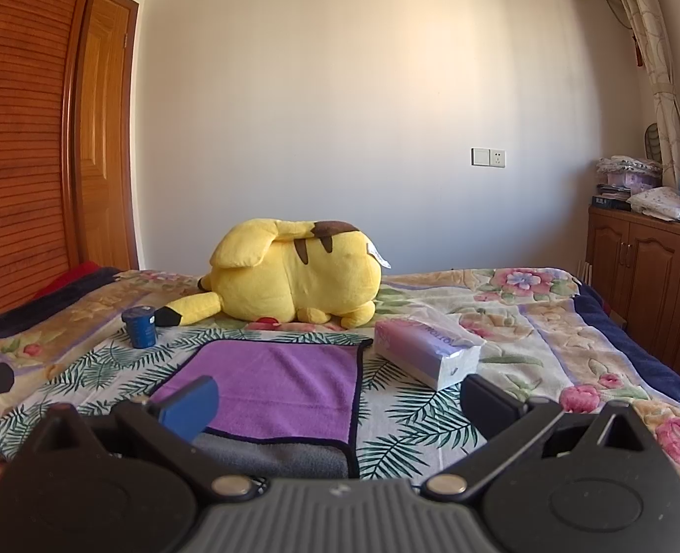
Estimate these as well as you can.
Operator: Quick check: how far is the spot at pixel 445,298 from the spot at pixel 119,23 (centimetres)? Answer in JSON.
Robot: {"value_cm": 217.7}
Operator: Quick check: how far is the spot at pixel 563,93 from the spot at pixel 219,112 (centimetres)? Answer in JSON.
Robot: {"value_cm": 173.5}
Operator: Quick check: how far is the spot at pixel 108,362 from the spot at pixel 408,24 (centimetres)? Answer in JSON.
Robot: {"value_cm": 179.7}
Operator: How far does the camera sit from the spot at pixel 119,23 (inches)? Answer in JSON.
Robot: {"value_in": 55.3}
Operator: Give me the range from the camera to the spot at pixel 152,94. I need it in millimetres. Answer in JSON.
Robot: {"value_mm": 1669}
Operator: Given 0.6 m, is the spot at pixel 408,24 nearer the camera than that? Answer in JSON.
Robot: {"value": false}
